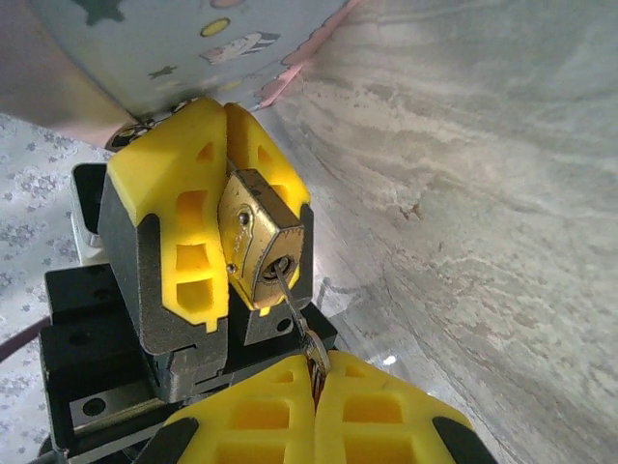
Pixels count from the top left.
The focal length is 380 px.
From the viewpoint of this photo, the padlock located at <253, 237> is 9.6 cm away.
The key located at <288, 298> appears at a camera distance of 10.6 cm.
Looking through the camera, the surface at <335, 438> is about 5.8 cm away.
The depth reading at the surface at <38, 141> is 58.9 cm.
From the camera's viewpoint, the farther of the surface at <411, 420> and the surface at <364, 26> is the surface at <364, 26>.
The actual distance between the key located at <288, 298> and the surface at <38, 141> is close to 66.2 cm.
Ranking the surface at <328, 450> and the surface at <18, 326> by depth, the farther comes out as the surface at <18, 326>.
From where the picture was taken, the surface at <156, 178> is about 9.7 cm away.
